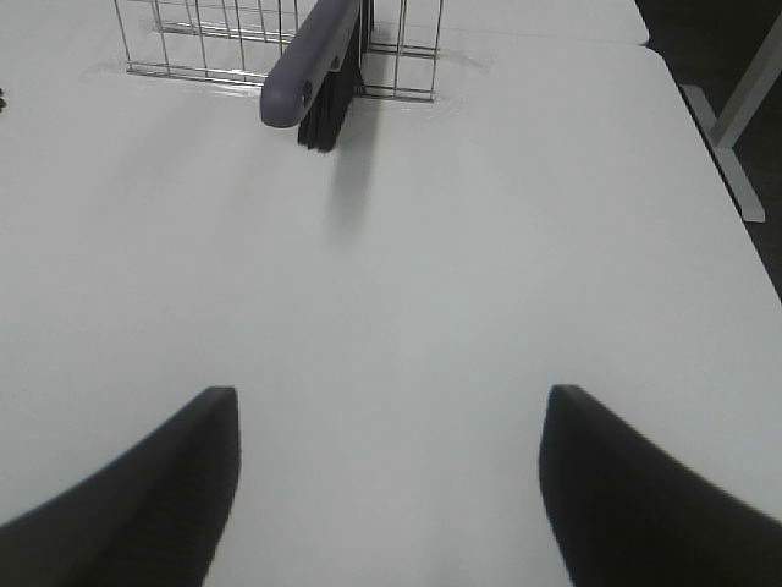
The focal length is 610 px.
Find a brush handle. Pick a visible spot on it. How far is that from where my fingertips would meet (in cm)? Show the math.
Where the fingertips would meet: at (392, 431), depth ≈ 12.0 cm
Brush handle: at (315, 49), depth ≈ 41.2 cm
Forward = object depth - fingertip depth = 41.2 - 12.0 = 29.2 cm
Right of the fingertips ≈ -5.1 cm
Down from the fingertips ≈ -18.1 cm
Total distance = √(forward² + right² + down²) = √(29.2² + (-5.1)² + (-18.1)²) = 34.7 cm
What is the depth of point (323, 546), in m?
0.330
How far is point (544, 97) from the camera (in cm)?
61.4
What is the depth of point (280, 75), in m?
0.370
